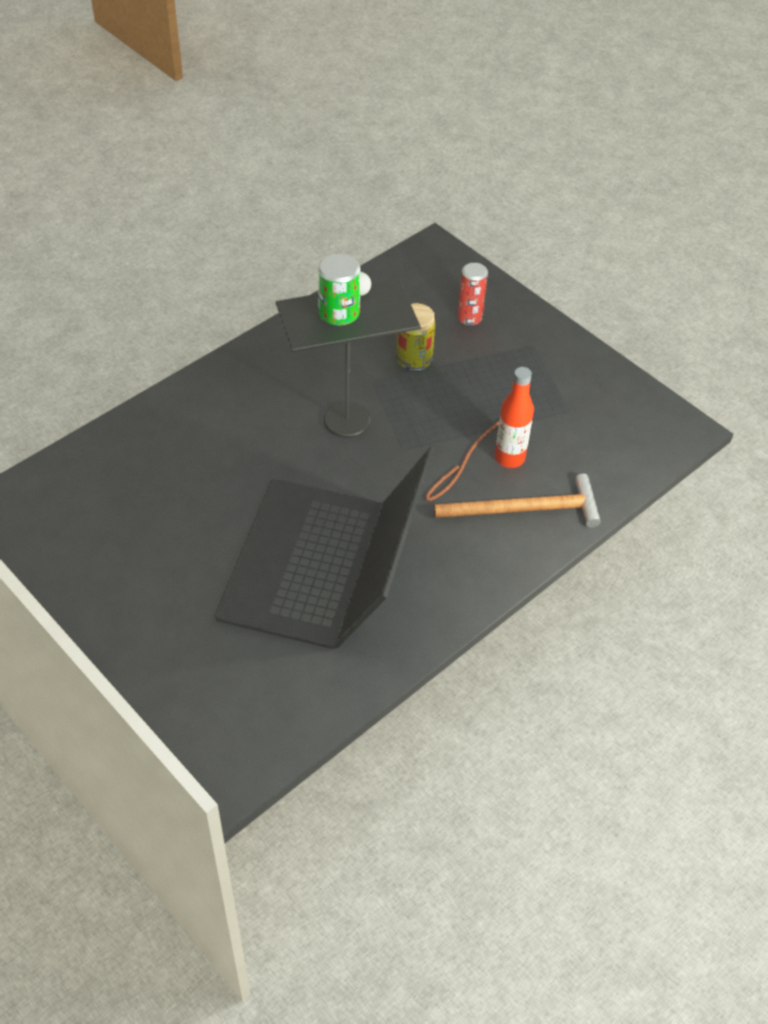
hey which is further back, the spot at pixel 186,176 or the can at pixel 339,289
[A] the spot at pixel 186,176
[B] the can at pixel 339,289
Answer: [A] the spot at pixel 186,176
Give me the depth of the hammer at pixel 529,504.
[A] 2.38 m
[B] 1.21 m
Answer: [A] 2.38 m
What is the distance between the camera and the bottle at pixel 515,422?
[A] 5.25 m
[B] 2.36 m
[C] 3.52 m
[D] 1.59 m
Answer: [B] 2.36 m
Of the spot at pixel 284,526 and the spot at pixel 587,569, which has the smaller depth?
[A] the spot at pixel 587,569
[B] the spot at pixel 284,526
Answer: [B] the spot at pixel 284,526
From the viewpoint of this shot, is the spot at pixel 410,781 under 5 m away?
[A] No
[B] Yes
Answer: [B] Yes
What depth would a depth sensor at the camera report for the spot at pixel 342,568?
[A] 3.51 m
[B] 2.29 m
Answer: [B] 2.29 m
